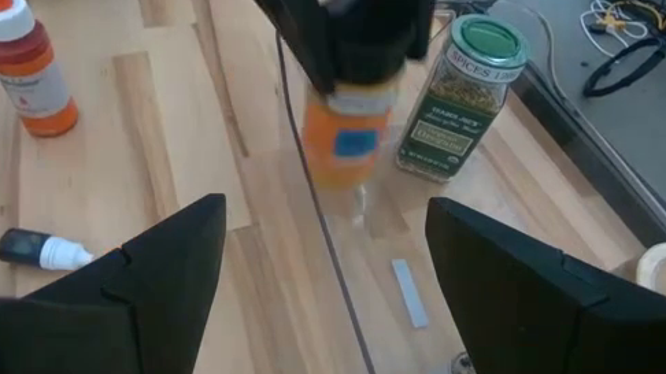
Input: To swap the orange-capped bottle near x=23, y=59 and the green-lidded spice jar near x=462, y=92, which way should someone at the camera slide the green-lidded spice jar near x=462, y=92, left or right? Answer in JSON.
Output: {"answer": "left"}
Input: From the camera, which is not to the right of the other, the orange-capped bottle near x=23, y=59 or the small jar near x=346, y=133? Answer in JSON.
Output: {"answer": "the orange-capped bottle"}
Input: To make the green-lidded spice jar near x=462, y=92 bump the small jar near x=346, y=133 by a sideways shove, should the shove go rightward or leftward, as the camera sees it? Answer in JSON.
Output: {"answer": "leftward"}
